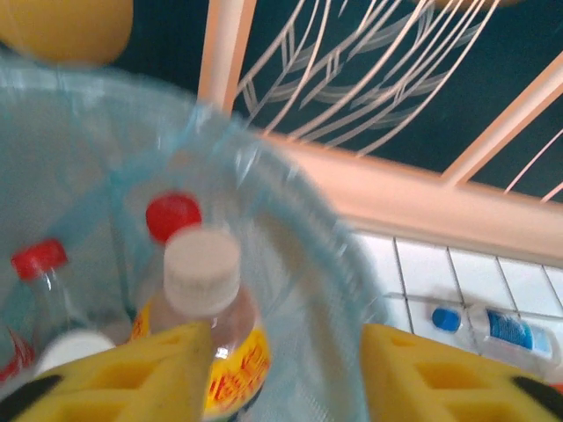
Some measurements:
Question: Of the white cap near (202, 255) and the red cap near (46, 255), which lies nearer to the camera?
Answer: The white cap

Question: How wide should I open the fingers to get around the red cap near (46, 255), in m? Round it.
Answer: 0.02m

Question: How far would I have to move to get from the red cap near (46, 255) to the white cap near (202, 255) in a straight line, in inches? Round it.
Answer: 6in

